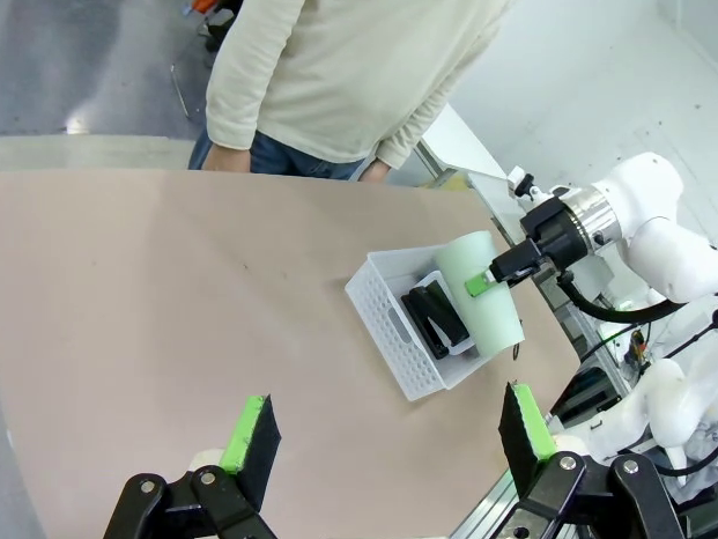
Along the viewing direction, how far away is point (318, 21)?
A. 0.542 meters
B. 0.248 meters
A. 0.542 meters

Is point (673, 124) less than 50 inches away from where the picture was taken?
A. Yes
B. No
B. No

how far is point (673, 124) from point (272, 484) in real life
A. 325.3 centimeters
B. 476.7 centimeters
A. 325.3 centimeters

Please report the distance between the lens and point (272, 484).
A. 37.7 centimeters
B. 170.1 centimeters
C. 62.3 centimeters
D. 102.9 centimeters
A. 37.7 centimeters

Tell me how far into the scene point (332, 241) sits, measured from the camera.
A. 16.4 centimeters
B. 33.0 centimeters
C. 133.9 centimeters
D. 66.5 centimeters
D. 66.5 centimeters

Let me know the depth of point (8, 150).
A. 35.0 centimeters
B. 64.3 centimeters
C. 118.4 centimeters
C. 118.4 centimeters

